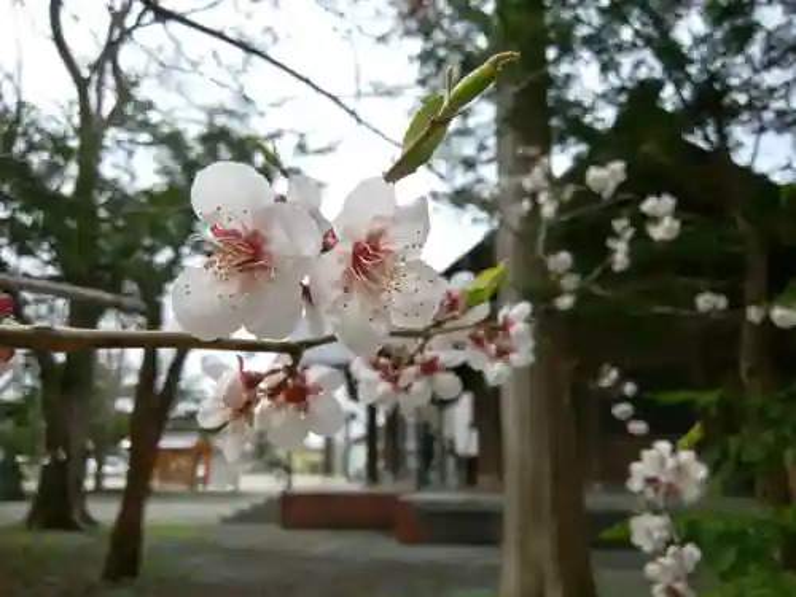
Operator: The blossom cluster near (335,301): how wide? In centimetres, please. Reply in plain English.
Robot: Something like 6.5 cm.
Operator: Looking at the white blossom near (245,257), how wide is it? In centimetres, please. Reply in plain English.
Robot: I'd say 2.8 cm.
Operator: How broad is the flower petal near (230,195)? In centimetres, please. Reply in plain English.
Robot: It measures about 1.4 cm.
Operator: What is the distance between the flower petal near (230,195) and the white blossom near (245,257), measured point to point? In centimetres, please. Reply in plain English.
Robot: I get 1.1 cm.
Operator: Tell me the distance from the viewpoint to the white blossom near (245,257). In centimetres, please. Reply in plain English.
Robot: The camera is 27.7 cm from the white blossom near (245,257).
